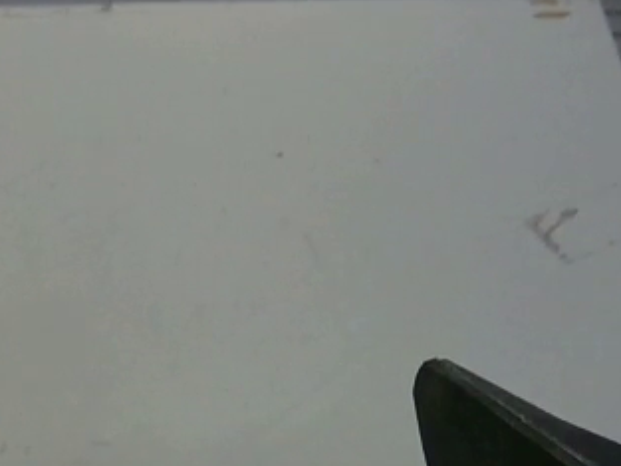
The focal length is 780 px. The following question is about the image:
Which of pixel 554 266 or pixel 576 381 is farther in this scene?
pixel 554 266

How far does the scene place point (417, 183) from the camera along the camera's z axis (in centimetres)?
61.0

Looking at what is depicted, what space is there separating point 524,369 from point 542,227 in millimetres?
117

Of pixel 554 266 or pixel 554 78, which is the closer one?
pixel 554 266

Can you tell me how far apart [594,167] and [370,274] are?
0.200 m

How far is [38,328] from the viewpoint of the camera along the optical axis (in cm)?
51.9

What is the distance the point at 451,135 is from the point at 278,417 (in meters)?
0.273

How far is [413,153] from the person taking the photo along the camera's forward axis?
62.7cm

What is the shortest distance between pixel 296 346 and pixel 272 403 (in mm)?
44

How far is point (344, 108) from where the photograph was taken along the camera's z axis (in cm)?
65.1

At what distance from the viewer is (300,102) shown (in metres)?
0.653

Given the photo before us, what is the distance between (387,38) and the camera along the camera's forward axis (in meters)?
0.700

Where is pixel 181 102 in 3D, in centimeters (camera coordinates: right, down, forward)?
(-10.8, -10.9, 64.6)

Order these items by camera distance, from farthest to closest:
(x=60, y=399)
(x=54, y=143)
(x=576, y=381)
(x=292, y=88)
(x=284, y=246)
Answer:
(x=292, y=88) > (x=54, y=143) > (x=284, y=246) > (x=576, y=381) > (x=60, y=399)

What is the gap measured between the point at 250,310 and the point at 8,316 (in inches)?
6.69

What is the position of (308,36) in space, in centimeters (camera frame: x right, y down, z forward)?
(-0.3, -17.2, 69.6)

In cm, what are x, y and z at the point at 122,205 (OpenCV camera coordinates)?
(-14.4, -2.1, 58.3)

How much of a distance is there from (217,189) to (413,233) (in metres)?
0.149

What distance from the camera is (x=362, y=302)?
1.795 ft

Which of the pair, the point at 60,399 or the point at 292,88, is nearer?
the point at 60,399

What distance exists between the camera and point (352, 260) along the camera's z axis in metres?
0.566

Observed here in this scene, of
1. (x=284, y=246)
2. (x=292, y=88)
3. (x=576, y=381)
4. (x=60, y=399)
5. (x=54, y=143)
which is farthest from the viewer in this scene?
(x=292, y=88)

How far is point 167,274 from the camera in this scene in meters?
0.550
